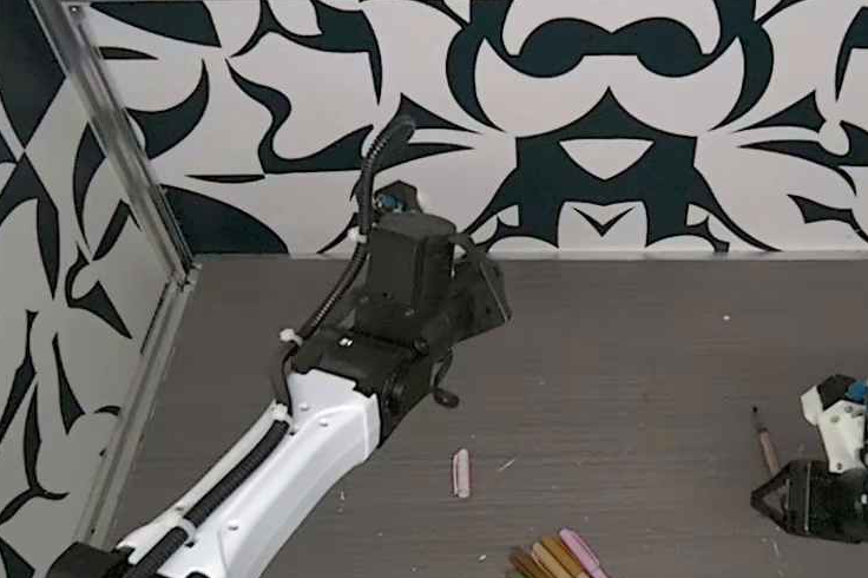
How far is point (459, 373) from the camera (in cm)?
76.9
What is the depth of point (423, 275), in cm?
65.7
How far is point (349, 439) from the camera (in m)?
0.580
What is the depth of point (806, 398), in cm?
83.7
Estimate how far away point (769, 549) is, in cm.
95.8
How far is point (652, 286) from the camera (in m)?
1.271
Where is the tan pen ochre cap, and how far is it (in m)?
(546, 539), 0.955 m
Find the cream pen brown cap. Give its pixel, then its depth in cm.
(519, 557), 94.3 cm
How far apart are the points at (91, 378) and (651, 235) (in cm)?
72.9
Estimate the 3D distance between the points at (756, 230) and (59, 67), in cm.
88.7
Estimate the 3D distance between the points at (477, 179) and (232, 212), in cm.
33.8
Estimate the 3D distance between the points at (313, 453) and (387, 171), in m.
0.691
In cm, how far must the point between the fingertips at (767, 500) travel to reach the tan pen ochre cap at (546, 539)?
23.9
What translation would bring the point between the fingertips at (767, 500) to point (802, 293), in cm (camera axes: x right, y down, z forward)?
13.0, -22.5, 36.1
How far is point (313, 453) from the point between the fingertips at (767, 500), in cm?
48.3
